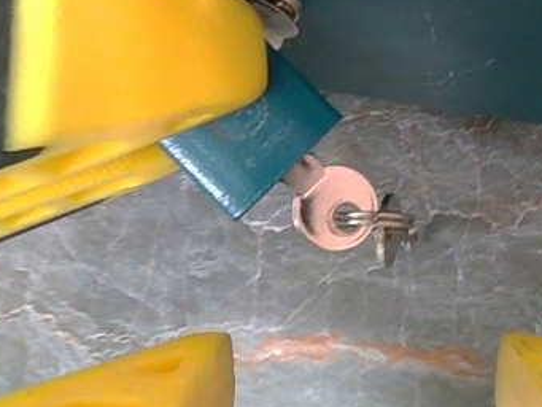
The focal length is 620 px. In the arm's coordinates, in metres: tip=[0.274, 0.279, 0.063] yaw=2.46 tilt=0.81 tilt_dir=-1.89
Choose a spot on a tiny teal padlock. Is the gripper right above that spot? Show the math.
Tiny teal padlock: at (236, 156)
Going straight down, the gripper lands at: (441, 346)
Offset right in the image ≈ -0.021 m
Offset up in the image ≈ 0.032 m
Image right, in the arm's axes = (cos(yaw), sin(yaw)) = (cos(2.46), sin(2.46)) = (-0.777, 0.630)
Image up, in the arm's axes = (-sin(yaw), cos(yaw)) = (-0.630, -0.777)
Move = offset right * image right + offset up * image up = -0.021 * (-0.777, 0.630) + 0.032 * (-0.630, -0.777) = (-0.004, -0.038) m
Goal = tip + move = (0.274, 0.279) + (-0.004, -0.038) = (0.270, 0.241) m
Length of the move = sqrt((-0.004)^2 + (-0.038)^2) = 0.038 m
Lined up (within 0.02 m)? 0.038 >= 0.02, so no
